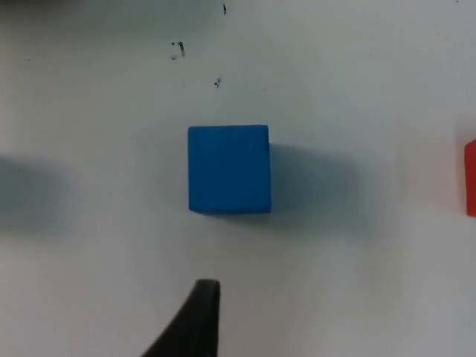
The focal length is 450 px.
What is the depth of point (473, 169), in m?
0.289
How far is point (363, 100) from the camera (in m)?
0.315
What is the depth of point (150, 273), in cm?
31.2
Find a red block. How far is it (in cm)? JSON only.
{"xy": [470, 149], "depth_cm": 29.5}
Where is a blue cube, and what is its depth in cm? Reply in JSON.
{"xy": [228, 156], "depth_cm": 26.5}
